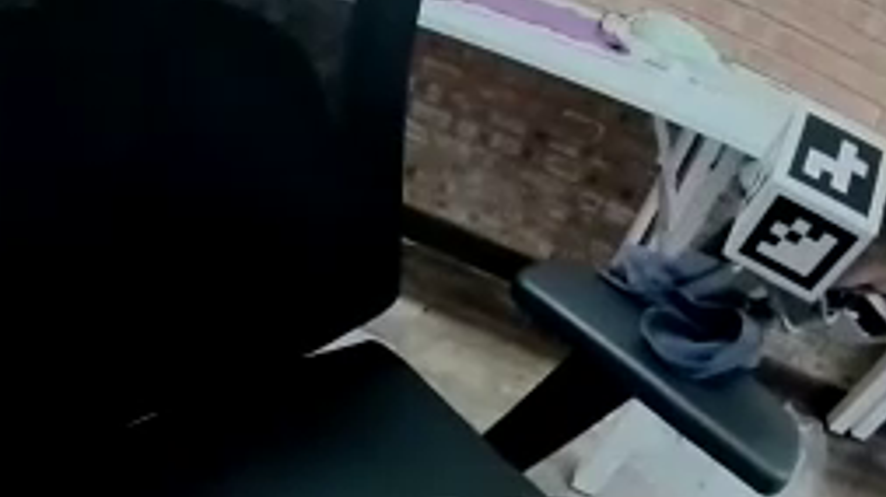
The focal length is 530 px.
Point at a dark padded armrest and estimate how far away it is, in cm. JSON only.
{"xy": [730, 418], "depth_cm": 32.3}
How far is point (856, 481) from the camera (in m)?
1.166
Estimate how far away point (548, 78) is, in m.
1.179
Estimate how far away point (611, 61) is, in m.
0.657
